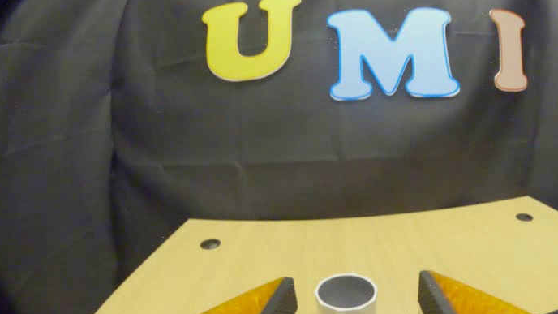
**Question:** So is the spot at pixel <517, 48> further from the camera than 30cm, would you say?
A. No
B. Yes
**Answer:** B

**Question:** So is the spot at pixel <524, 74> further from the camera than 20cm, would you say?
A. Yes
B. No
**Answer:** A

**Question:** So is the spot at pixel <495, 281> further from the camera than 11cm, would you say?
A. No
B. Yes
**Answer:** B

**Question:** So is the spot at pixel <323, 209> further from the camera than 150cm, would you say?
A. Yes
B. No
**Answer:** B

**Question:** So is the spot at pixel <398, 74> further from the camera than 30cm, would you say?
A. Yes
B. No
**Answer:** A

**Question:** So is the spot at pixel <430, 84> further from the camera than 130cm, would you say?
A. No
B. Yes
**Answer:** A

